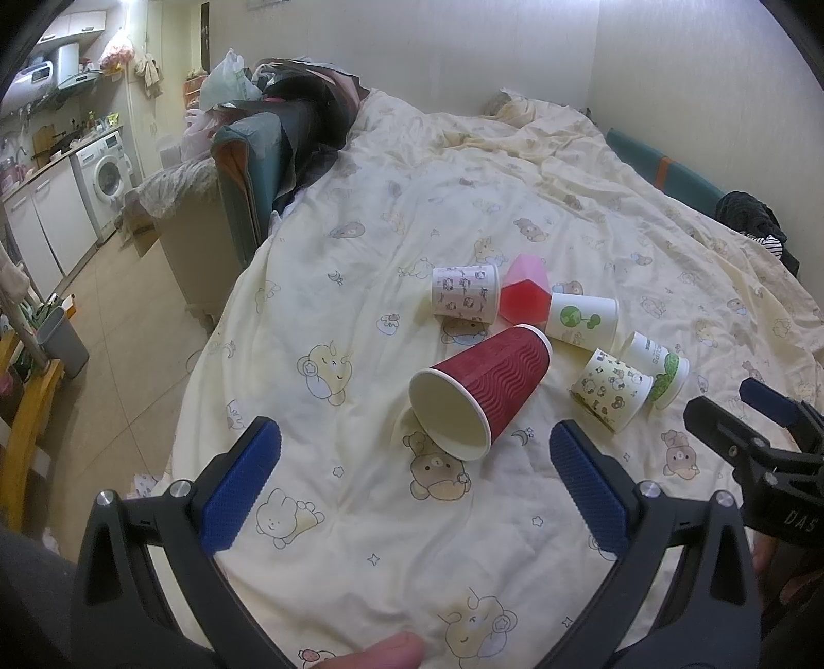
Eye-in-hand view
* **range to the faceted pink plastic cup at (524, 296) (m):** 0.35
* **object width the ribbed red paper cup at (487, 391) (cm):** 7
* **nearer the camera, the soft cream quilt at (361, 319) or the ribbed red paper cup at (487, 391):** ribbed red paper cup
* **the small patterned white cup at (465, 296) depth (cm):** 33
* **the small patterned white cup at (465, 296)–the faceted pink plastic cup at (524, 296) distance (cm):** 8
